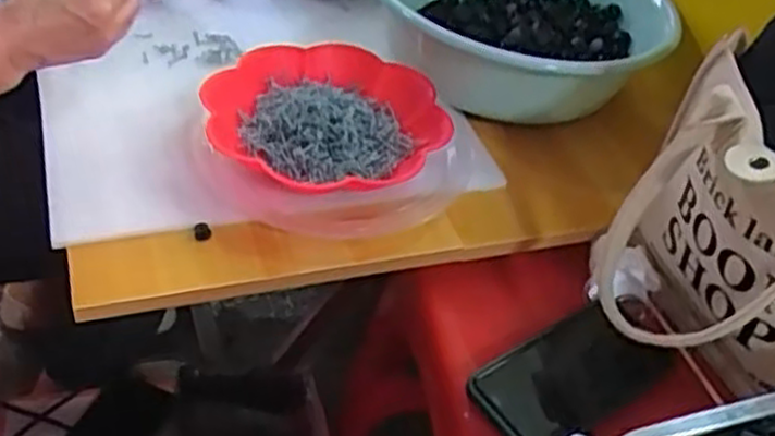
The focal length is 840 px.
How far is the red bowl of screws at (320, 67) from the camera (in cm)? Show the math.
Endpoints: (204, 125), (451, 117)
Real span ≈ 21.3 cm
Span in the image = √((451 - 204)² + (125 - 117)²) = 247 px
Depth = focal length × real span / span in the image = 840 × 21.3 / 247 = 72.4 cm
